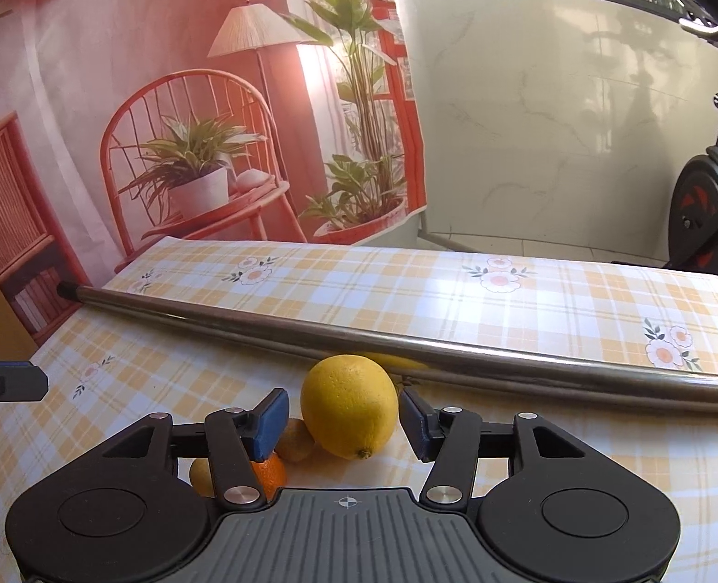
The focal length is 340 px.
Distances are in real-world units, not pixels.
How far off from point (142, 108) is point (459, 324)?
711 mm

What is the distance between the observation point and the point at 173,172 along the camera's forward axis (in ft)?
2.078

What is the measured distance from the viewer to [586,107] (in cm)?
86.8

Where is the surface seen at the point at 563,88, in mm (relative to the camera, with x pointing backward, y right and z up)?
(-866, 701, 703)

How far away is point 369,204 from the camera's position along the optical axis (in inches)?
39.71

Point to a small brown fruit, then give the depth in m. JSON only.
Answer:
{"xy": [293, 439], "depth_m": 0.183}

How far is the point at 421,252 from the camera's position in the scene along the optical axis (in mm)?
386

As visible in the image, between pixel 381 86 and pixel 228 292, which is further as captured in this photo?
pixel 381 86

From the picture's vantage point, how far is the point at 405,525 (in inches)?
1.81

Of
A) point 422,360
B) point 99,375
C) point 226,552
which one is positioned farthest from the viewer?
point 99,375

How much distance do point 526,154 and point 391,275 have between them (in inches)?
40.41

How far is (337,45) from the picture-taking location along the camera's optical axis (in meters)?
0.742

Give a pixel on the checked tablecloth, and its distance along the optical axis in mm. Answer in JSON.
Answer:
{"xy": [567, 304], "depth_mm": 266}

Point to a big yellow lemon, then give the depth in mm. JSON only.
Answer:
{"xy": [349, 405], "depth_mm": 172}

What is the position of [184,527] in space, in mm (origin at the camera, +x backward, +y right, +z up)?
(-41, -28, -38)

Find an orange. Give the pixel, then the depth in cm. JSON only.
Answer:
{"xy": [270, 473], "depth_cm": 16.4}

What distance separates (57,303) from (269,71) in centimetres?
71.1

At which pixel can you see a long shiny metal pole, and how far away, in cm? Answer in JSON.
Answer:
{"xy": [498, 356], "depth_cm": 20.1}

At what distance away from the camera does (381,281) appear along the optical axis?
340 mm

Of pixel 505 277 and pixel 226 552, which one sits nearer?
pixel 226 552

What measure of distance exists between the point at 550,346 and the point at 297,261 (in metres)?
0.287

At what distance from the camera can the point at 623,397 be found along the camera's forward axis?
16.4 centimetres
